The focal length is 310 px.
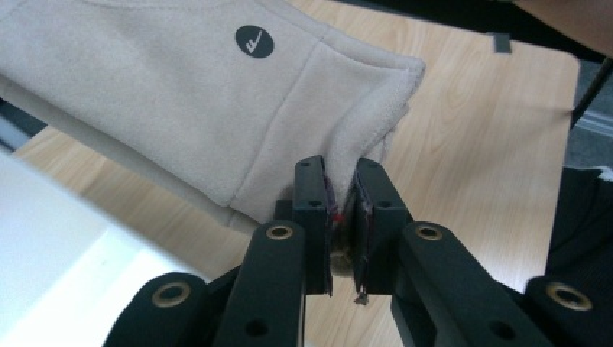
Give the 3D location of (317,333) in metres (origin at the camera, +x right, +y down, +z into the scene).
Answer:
(0.009, 0.133, 0.261)

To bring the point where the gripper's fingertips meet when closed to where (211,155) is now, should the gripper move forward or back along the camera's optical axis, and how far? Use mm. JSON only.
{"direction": "forward", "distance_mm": 20}

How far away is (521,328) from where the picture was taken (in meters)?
0.05

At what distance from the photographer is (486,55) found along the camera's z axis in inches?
17.14

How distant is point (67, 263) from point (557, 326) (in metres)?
0.37

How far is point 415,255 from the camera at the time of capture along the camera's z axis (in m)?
0.07

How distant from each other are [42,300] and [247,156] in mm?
291

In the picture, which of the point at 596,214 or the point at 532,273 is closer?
the point at 532,273

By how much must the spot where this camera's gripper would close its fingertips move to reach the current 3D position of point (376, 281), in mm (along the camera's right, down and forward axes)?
(9, 21, -31)

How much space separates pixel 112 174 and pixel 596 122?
4.685 ft

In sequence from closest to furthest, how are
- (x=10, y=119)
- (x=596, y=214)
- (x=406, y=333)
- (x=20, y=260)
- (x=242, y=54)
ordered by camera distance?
(x=406, y=333) → (x=242, y=54) → (x=20, y=260) → (x=596, y=214) → (x=10, y=119)

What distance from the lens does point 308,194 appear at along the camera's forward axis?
0.09 meters

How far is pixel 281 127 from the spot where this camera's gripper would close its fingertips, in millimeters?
42

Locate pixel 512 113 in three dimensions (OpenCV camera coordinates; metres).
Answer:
(0.248, -0.073, 0.376)

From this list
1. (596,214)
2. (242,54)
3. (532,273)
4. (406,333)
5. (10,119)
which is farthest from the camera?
(10,119)

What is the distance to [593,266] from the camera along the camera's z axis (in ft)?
1.03

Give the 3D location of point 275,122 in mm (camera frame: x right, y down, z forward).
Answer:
(-14, -23, 139)

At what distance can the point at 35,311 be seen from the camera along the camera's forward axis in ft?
0.92

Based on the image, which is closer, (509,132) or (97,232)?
(97,232)

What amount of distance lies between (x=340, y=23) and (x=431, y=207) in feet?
1.12

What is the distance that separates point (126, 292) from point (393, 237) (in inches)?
11.61

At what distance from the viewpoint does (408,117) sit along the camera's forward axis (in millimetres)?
385

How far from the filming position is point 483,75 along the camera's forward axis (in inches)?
16.30

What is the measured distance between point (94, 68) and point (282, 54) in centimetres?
8.4

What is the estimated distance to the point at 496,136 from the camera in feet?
1.18

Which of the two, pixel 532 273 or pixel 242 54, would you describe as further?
pixel 532 273

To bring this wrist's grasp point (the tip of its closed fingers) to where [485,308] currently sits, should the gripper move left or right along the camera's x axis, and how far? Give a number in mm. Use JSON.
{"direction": "right", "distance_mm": 20}
